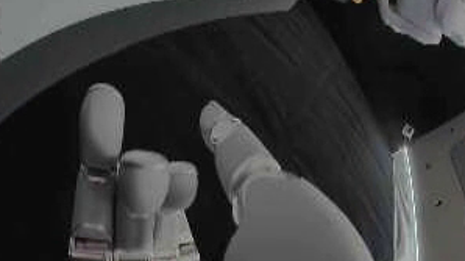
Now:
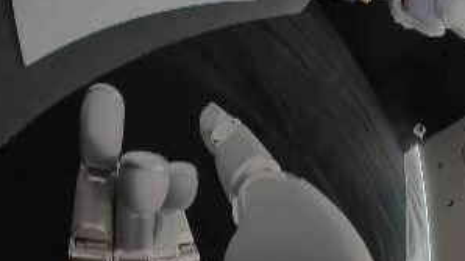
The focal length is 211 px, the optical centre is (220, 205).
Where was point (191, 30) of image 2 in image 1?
[172, 24]
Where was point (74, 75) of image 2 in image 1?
[50, 70]
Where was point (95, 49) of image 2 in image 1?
[72, 43]
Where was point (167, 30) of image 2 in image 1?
[147, 24]
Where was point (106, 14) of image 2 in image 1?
[81, 7]
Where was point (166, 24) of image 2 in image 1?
[145, 17]
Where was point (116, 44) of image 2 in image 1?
[93, 38]
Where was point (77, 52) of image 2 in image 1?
[53, 46]
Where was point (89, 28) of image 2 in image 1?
[64, 22]
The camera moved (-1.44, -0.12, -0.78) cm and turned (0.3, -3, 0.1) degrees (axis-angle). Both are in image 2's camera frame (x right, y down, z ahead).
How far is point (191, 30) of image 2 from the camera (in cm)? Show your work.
Match in image 1: (172, 24)
Lens distortion: too large to triangulate
Estimated depth ≈ 30.4 cm
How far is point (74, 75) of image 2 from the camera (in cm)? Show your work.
Match in image 1: (50, 70)
Lens distortion: too large to triangulate
Estimated depth ≈ 18.9 cm
